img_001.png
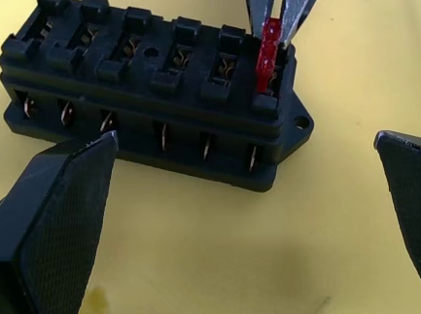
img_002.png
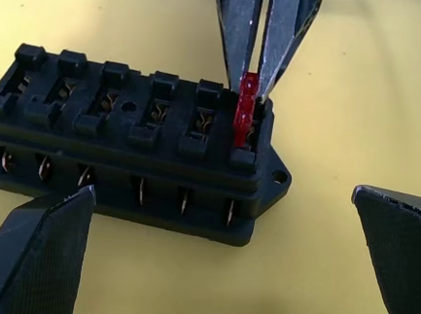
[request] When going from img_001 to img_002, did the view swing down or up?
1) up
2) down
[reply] 1) up
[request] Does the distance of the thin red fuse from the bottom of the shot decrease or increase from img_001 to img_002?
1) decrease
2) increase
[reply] 1) decrease
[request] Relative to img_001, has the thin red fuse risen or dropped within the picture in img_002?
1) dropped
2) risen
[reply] 1) dropped
